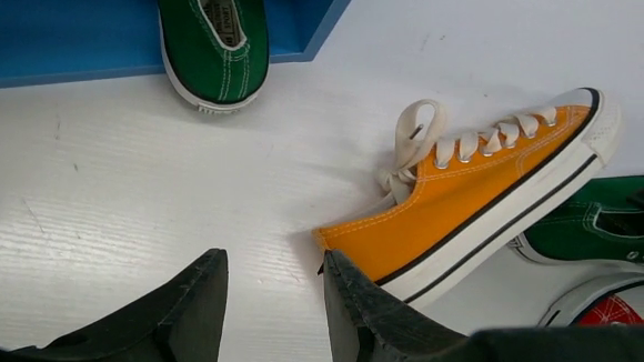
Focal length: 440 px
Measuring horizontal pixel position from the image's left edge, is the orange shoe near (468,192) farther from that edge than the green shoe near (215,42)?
Yes.

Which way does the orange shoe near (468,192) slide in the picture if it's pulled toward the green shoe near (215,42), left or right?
Left.

